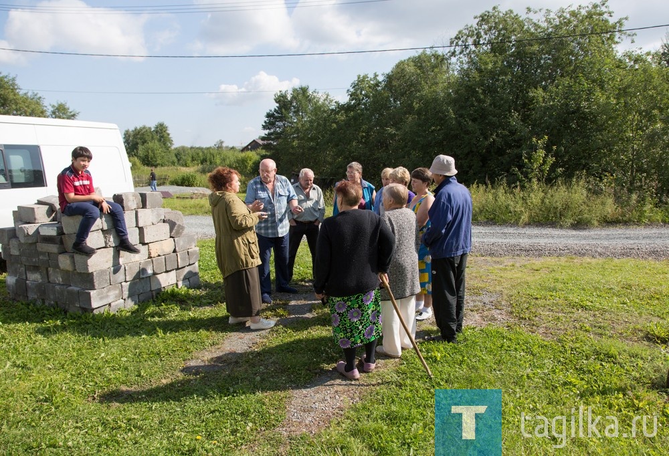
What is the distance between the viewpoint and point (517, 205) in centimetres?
1246

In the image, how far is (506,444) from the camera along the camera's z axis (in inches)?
114

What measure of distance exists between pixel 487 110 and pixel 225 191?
58.1 ft

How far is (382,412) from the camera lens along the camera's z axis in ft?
10.7

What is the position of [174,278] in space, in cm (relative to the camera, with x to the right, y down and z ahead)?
(-241, 76, 634)

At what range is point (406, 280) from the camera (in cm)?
408

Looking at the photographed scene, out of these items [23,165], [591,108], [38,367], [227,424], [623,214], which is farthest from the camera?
[591,108]

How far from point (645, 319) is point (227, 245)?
4900mm

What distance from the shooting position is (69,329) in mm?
4977

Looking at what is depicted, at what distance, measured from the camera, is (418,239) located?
481 centimetres

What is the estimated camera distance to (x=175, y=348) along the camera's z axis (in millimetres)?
4570

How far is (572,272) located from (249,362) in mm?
5505

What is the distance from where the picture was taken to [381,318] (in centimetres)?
415

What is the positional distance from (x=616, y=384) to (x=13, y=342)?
6.05 metres

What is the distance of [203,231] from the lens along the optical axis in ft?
41.0

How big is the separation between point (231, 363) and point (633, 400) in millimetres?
3515

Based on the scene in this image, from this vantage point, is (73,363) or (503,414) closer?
(503,414)

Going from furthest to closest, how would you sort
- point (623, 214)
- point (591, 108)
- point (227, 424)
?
point (591, 108)
point (623, 214)
point (227, 424)

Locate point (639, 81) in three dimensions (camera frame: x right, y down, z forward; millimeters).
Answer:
(10079, -4846, 13922)

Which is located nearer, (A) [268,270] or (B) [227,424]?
(B) [227,424]

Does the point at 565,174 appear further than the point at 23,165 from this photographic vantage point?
Yes

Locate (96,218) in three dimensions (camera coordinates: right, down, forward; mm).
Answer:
(-2900, -118, 5129)

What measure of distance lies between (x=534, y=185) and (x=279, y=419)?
12.4 m
